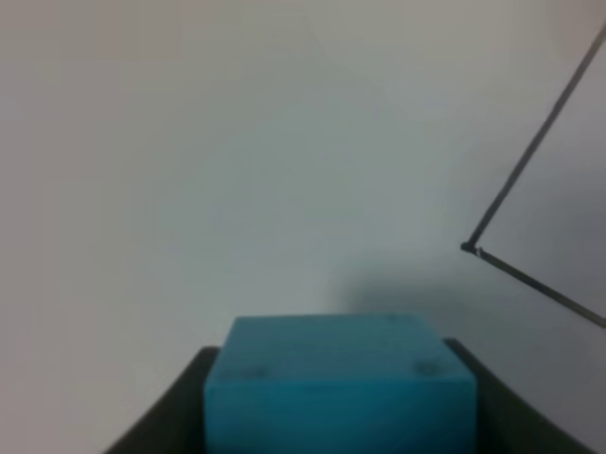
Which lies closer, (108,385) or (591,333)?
(108,385)

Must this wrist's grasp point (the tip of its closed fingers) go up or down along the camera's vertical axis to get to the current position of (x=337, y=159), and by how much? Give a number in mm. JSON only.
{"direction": "up", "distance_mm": 55}

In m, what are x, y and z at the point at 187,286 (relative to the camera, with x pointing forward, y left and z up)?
(0.215, 0.044, -0.022)

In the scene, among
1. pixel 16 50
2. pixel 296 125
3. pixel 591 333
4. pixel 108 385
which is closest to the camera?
pixel 108 385

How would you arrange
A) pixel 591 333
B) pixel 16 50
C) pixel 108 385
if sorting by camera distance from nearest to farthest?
pixel 108 385
pixel 591 333
pixel 16 50

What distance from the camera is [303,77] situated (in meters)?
0.215

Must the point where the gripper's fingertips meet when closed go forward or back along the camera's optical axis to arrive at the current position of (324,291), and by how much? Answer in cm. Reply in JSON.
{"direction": "forward", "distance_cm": 8.4}

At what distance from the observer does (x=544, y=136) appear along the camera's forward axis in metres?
0.192

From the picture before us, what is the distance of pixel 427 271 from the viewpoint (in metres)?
0.196

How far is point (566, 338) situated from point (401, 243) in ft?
0.195

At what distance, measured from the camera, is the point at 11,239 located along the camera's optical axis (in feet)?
0.773

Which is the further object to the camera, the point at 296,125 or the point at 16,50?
the point at 16,50

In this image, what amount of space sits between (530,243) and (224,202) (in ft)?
0.355

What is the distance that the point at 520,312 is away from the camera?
189 millimetres

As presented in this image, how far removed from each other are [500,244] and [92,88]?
169mm

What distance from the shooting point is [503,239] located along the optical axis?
19.2 centimetres

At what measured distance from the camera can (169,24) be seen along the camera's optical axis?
232mm

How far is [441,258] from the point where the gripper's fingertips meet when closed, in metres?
0.089

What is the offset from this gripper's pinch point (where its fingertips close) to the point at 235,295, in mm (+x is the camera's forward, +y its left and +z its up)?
(91, 28, 5)

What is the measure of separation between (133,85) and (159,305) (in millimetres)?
89

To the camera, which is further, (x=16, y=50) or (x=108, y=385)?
(x=16, y=50)

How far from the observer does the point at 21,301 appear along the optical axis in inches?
9.08

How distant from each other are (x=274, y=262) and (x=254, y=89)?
6.7 cm

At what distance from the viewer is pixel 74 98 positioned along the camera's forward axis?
9.37 inches

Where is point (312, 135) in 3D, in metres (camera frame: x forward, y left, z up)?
(0.211, -0.003, 0.034)

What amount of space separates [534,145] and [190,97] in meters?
0.127

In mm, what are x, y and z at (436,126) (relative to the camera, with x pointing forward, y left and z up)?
(201, -46, 35)
